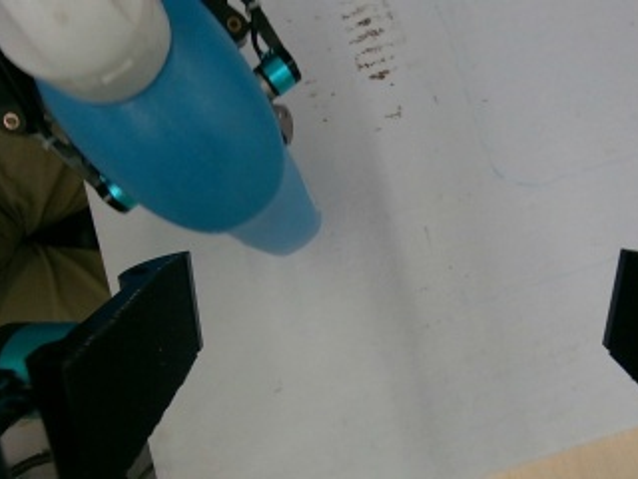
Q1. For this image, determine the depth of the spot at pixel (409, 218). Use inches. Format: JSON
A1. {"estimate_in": 12.7}

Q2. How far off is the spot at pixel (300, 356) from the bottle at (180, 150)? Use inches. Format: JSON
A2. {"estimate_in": 9.1}

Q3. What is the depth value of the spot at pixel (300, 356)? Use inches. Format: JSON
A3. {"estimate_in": 12.5}

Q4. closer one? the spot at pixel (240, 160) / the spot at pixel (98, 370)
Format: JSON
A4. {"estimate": "spot at pixel (98, 370)"}

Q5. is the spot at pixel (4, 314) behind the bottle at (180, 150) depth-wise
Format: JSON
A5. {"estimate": true}

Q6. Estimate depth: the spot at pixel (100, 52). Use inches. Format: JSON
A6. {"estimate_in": 3.7}

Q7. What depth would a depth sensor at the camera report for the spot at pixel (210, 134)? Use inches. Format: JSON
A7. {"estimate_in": 4.6}

